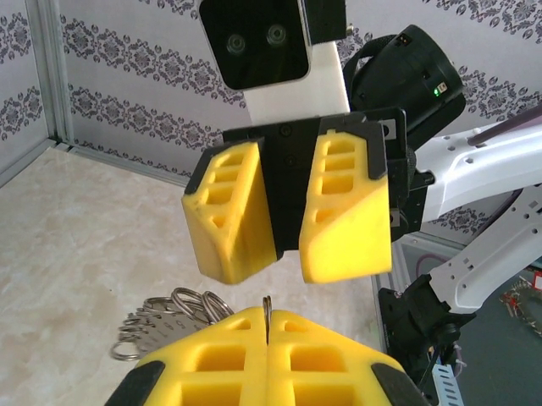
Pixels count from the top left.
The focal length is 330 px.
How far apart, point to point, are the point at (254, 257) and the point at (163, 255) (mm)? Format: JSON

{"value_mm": 480}

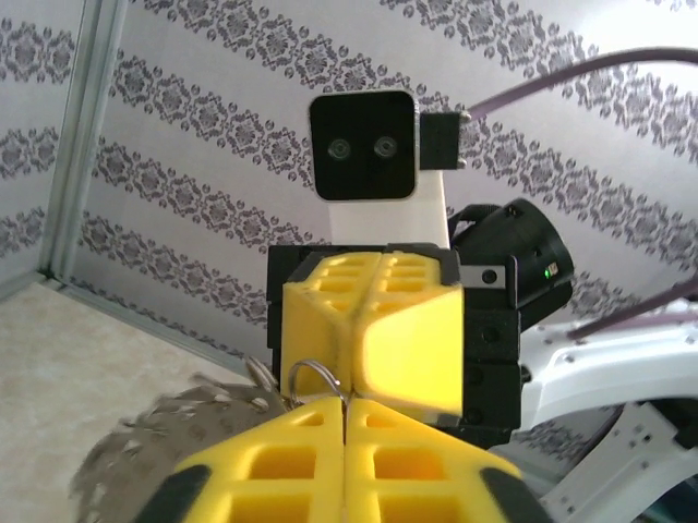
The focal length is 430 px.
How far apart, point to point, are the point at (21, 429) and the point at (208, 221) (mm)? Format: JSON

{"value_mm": 371}

